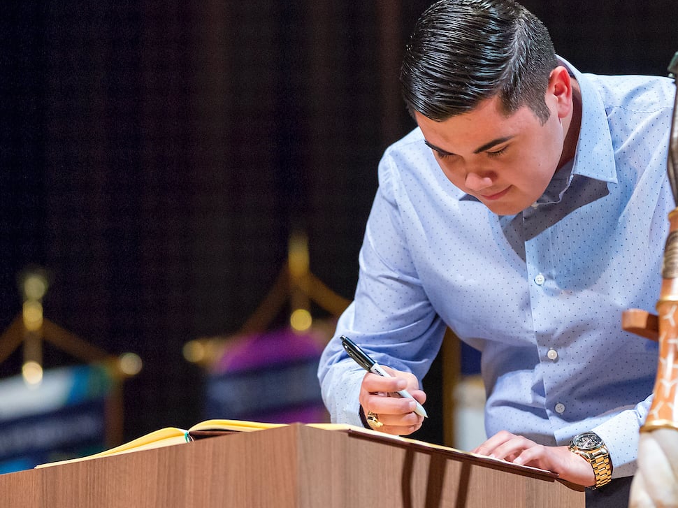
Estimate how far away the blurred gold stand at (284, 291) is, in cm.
596.4
